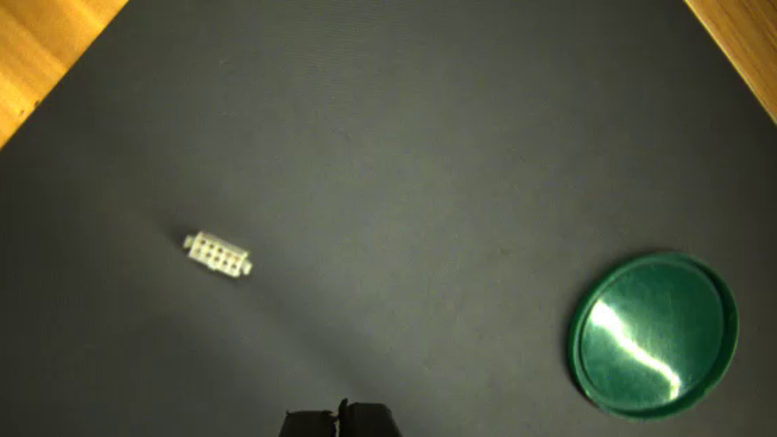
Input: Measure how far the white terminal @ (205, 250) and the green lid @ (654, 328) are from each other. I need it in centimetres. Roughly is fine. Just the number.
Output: 19
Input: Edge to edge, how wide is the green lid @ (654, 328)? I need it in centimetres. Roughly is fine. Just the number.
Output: 7
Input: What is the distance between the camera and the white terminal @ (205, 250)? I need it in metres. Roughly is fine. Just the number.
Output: 0.33
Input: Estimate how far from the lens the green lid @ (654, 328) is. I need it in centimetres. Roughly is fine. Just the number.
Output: 35
